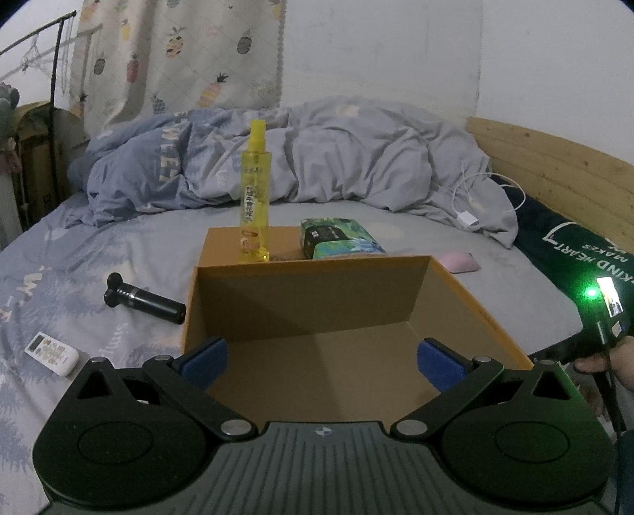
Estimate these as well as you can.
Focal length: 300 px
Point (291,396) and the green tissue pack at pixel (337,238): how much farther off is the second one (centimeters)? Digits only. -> 12.0
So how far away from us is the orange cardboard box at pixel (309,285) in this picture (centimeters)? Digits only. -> 33.8
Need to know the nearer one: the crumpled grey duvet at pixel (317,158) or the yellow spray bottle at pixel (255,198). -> yellow spray bottle
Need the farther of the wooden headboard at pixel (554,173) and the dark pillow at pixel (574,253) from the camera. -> wooden headboard
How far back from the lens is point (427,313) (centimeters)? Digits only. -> 38.0
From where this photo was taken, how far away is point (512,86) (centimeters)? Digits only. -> 100.1
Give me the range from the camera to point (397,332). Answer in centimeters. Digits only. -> 40.4
